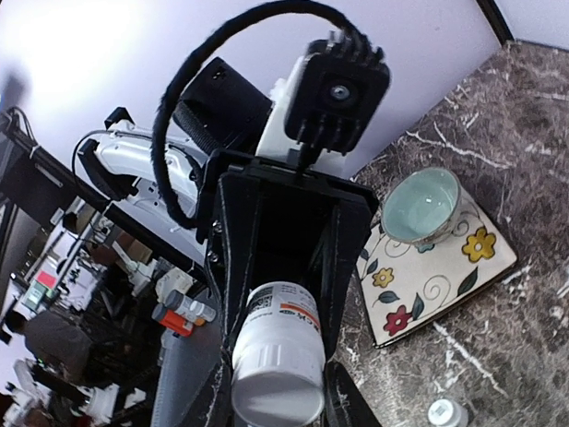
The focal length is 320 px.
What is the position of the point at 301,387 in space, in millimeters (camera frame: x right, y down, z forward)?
(5, 49, 80)

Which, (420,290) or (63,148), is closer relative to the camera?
(420,290)

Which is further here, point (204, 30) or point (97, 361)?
point (97, 361)

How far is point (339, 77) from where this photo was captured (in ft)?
0.371

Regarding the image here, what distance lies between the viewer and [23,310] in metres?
2.374

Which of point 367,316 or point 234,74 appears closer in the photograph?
point 234,74

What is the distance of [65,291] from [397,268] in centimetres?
360.8

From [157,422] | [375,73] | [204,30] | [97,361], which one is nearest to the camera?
[375,73]

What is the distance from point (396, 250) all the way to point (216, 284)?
14.14 inches

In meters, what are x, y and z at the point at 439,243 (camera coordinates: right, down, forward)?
(0.211, 0.041, 0.395)

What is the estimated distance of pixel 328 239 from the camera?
14.7cm

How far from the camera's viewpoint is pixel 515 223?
32.7 centimetres

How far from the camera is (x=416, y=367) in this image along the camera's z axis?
1.048 feet

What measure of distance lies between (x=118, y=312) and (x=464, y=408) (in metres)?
3.554

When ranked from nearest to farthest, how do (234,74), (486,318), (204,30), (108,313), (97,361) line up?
1. (234,74)
2. (486,318)
3. (204,30)
4. (97,361)
5. (108,313)

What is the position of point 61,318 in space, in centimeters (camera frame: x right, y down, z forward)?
(-192.7, 90.9, 215.9)

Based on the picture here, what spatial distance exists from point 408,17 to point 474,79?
19.2 cm

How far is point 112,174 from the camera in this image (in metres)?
0.398

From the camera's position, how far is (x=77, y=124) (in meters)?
0.612

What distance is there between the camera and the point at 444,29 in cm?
57.1

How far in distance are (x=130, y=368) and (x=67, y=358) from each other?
90.1cm

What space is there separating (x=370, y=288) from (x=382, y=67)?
1.227 ft

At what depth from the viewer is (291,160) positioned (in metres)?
0.176
